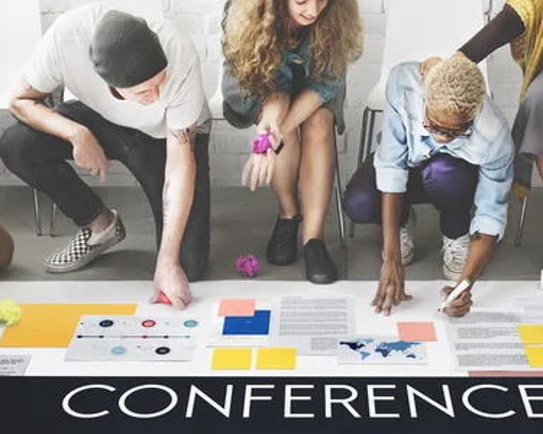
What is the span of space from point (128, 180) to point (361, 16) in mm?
1028

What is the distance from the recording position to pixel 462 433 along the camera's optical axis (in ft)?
10.1

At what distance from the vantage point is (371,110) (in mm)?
4041

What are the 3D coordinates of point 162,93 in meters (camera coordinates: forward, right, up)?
(3.76, -0.36, 0.41)

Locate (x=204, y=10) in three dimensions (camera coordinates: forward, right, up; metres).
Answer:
(4.07, -0.24, 0.74)

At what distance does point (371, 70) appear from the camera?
405cm

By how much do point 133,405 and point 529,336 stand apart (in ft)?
4.21

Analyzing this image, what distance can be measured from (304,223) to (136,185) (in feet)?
2.06

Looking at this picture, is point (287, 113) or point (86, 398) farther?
point (287, 113)

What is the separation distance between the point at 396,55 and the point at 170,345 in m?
1.32

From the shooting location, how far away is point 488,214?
3765mm

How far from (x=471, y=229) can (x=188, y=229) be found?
98 centimetres

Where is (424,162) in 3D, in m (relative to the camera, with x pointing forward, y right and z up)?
(3.82, 0.52, 0.19)

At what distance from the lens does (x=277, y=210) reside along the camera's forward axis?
411cm

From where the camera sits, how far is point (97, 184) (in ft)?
13.5

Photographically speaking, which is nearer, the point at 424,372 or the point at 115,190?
the point at 424,372

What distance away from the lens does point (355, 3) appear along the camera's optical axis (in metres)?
3.77

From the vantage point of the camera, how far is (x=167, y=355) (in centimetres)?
349

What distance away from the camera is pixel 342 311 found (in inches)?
147

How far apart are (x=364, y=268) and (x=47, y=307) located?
1.11 m
